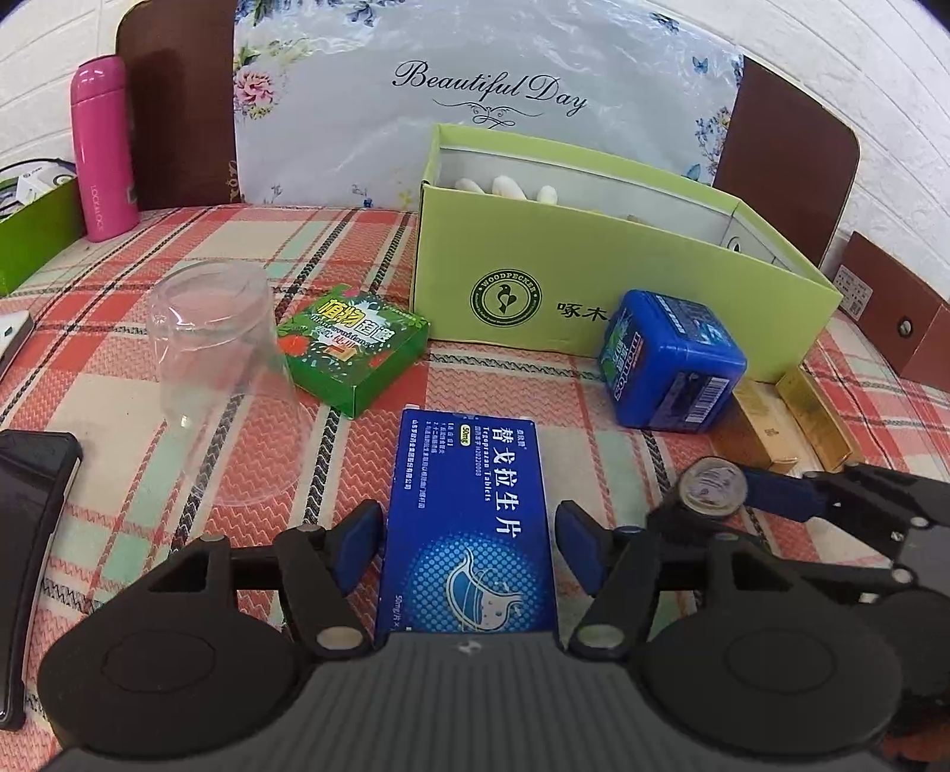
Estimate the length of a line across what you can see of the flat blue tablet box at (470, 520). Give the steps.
Physical size: about 5.3 cm
Edge pixels: (385, 526), (546, 515)
Apparent size = sqrt((546 - 385)^2 + (526 - 515)^2) = 161 px
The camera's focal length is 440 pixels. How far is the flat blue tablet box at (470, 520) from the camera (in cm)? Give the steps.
Depth = focal length * physical size / apparent size = 440 * 5.3 / 161 = 14.5 cm
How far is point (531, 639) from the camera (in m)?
0.06
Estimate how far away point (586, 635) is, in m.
0.06
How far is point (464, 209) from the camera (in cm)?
18.5
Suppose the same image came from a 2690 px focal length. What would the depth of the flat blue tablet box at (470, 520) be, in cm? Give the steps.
Depth = focal length * physical size / apparent size = 2690 * 5.3 / 161 = 88.6 cm
